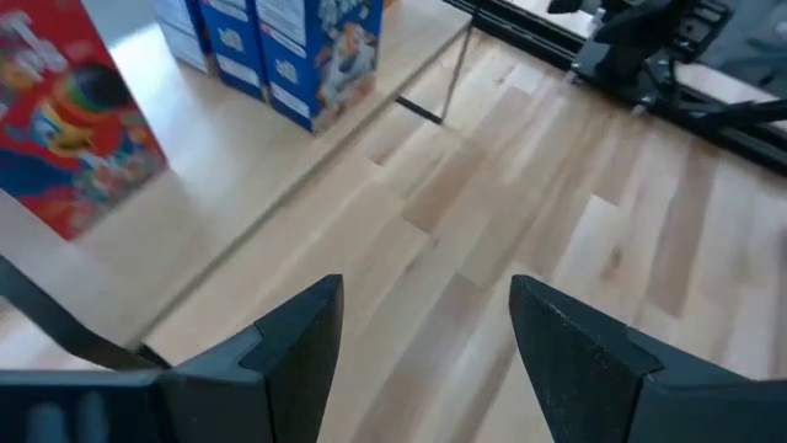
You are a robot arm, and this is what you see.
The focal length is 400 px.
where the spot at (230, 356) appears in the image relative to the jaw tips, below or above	below
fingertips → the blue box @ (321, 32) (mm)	181
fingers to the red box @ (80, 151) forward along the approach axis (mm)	103
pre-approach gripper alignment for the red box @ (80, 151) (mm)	left by 170; up by 22
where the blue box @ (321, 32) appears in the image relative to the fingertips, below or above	above
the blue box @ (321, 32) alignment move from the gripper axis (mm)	left by 53; up by 81
